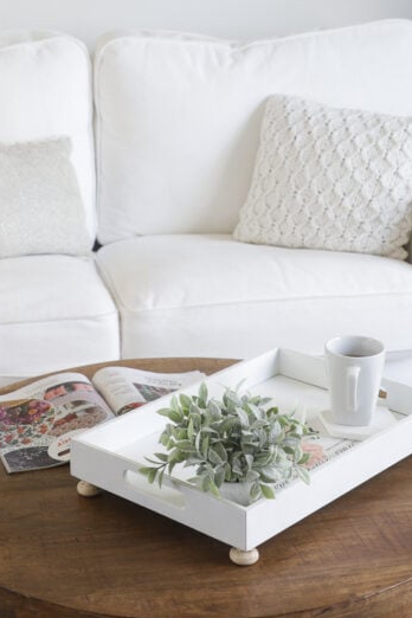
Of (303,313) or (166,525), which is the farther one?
(303,313)

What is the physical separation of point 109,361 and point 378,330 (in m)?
0.60

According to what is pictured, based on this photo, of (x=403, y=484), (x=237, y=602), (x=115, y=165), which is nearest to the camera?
(x=237, y=602)

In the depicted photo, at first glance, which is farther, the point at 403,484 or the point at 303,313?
the point at 303,313

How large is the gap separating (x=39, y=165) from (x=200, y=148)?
1.37 feet

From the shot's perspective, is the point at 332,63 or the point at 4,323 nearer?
the point at 4,323

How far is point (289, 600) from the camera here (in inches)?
55.5

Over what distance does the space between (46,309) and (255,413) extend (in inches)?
37.1

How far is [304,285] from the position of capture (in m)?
2.50

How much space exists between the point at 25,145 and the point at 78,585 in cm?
147

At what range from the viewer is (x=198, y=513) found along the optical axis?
4.93 feet

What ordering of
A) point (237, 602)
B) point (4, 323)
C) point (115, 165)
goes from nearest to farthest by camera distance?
point (237, 602)
point (4, 323)
point (115, 165)

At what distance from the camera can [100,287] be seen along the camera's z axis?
249 centimetres

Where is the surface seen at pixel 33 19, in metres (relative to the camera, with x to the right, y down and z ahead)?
(-0.45, -0.76, 3.13)

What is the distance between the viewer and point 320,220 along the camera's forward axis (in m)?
2.69

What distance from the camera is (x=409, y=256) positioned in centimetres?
274

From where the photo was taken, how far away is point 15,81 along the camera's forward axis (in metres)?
2.78

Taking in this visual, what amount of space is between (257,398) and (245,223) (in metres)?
1.26

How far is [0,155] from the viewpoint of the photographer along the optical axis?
2634 mm

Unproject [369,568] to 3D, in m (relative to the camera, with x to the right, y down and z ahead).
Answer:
(0.19, 0.31, 1.47)

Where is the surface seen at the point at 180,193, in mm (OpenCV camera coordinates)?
(-60, -275, 2884)

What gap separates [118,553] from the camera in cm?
150

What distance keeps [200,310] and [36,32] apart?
94 cm
